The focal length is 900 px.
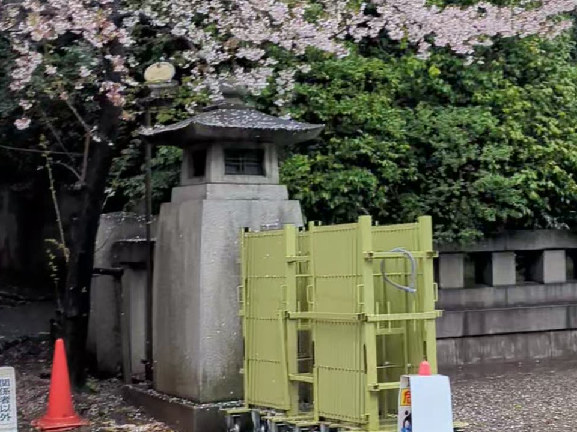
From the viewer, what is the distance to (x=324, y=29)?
11626mm

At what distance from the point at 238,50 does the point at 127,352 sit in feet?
13.6

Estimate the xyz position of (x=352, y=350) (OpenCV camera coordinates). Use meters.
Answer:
(0.51, 1.07, 7.18)

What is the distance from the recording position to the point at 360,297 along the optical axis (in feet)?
23.0

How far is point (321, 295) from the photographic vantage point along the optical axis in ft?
24.9

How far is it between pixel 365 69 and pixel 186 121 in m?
4.37

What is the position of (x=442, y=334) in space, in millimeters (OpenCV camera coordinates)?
(2195, 1697, 12934)

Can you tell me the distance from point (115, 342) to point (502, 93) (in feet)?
22.1

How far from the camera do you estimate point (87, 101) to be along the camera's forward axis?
12.3 m

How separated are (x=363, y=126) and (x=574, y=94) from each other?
3.65 meters

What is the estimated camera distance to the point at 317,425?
7645 millimetres

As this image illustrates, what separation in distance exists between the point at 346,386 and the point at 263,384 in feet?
4.32

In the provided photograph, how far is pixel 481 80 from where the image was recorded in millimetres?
13632

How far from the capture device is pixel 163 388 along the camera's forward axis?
956 cm

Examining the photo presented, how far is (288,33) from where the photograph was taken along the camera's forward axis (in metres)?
11.5

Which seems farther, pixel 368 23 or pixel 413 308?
pixel 368 23

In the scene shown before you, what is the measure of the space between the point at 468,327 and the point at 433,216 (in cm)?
168

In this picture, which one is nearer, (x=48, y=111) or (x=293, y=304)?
(x=293, y=304)

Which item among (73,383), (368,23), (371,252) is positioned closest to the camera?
(371,252)

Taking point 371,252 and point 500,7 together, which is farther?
point 500,7

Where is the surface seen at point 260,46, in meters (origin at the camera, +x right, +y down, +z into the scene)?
(-0.38, -2.29, 12.14)

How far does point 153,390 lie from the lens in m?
9.81

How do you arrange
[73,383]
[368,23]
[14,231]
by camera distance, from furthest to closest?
[14,231], [368,23], [73,383]
